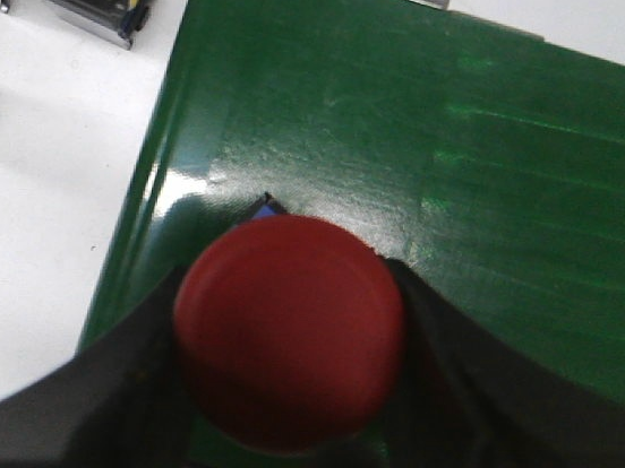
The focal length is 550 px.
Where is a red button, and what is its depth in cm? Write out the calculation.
Position in the image: (289, 310)
Endpoints: (179, 354), (403, 312)
Span in the image = sqrt((403 - 179)**2 + (354 - 312)**2) = 228 px
True span ~ 4.0 cm
Depth = focal length * true span / span in the image = 550 * 4.0 / 228 = 9.6 cm
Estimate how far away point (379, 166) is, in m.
0.17
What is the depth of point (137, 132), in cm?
23.5
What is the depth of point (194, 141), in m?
0.17
